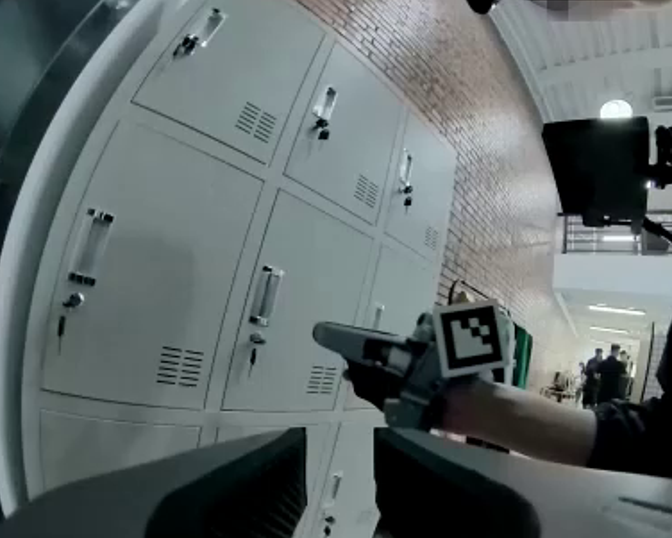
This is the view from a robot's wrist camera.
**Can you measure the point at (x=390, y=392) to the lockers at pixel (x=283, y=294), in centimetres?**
30.6 cm

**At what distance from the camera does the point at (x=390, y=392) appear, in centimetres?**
24.4 cm

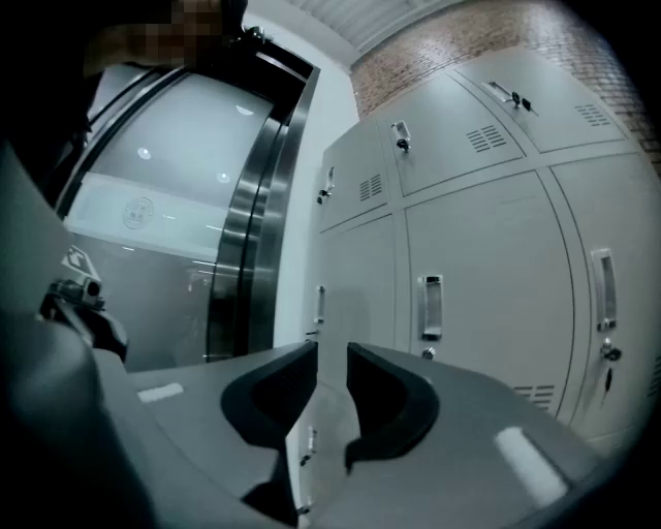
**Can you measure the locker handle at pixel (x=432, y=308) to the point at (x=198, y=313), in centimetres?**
64.4 cm

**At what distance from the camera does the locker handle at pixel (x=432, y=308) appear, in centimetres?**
22.7 cm

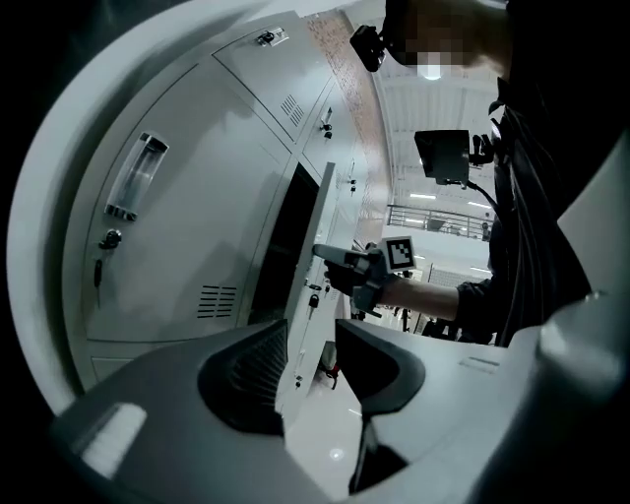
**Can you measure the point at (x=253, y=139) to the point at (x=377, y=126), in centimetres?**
368.5 cm

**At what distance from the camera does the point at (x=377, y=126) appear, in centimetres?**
252.7 cm

